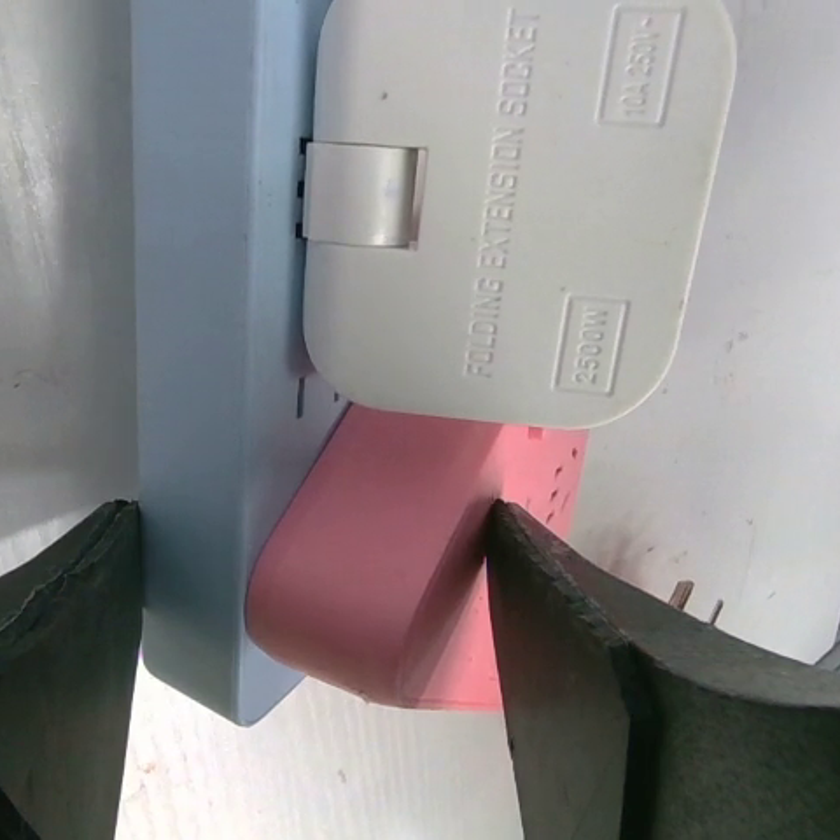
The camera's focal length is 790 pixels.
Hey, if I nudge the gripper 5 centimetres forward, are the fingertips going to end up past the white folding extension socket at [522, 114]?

yes

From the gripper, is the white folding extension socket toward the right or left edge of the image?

right

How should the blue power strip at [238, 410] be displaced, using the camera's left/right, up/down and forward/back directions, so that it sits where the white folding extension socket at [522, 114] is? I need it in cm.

right by 4.1 centimetres, up by 3.9 centimetres, back by 2.5 centimetres

